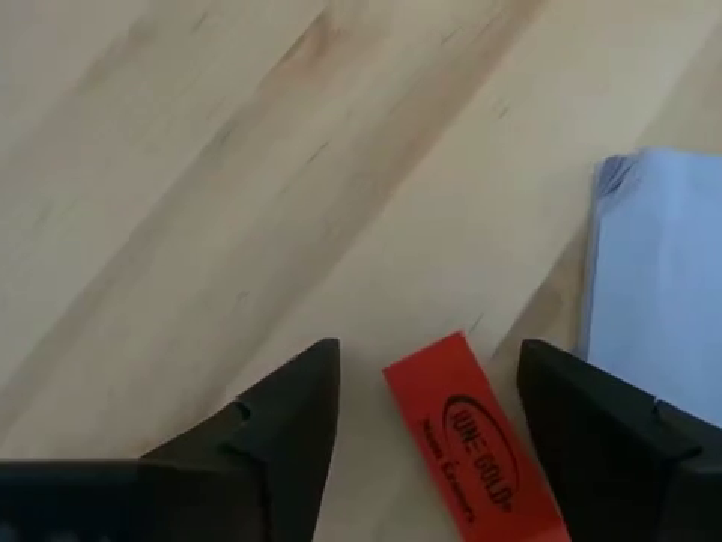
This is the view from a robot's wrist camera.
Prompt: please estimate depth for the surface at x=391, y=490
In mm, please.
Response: 104 mm

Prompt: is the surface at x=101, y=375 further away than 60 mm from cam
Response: yep

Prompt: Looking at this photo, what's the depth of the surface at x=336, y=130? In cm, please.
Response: 12.5 cm

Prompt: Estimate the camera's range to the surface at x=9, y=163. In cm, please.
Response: 13.4 cm

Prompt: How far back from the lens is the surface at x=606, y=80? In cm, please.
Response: 11.9 cm

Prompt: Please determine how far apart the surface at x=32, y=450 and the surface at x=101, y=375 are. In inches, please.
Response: 0.9 in

